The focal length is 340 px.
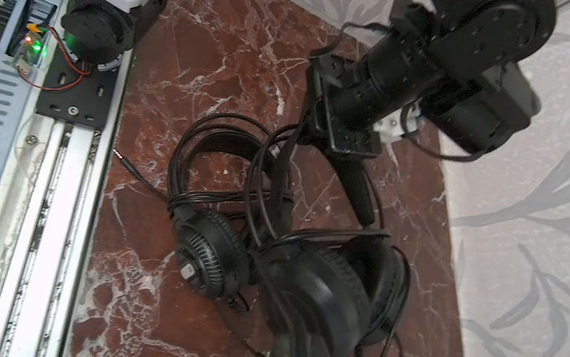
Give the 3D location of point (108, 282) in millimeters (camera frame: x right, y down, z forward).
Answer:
(-198, 107, 405)

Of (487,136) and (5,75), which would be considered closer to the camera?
(487,136)

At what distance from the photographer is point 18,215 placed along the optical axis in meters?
0.37

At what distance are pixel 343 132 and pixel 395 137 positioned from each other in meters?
0.10

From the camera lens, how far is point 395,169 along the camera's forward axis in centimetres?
73.2

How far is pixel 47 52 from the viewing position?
1.331 ft

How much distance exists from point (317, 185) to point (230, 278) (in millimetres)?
259

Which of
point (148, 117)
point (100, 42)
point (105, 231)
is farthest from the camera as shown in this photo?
point (148, 117)

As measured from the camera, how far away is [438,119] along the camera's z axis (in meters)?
0.30

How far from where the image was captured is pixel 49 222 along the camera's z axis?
385 mm

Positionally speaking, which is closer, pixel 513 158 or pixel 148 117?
pixel 148 117

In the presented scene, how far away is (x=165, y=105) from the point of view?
480 millimetres

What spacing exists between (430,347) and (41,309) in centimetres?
63.1

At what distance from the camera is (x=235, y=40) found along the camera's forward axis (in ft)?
1.87

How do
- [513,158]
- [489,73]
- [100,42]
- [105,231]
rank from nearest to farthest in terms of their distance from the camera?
[489,73] < [100,42] < [105,231] < [513,158]

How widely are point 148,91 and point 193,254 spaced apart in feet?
0.74

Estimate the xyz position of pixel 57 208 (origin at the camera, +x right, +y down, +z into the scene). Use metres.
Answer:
(-0.250, 0.029, 0.391)

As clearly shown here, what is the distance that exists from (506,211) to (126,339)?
0.74m

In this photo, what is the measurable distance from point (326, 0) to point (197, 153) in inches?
19.24

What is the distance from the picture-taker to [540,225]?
2.229 ft

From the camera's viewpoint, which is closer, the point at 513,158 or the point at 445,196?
the point at 513,158

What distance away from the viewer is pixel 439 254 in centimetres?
75.3

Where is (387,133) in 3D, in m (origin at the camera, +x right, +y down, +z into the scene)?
(0.116, -0.049, 0.386)
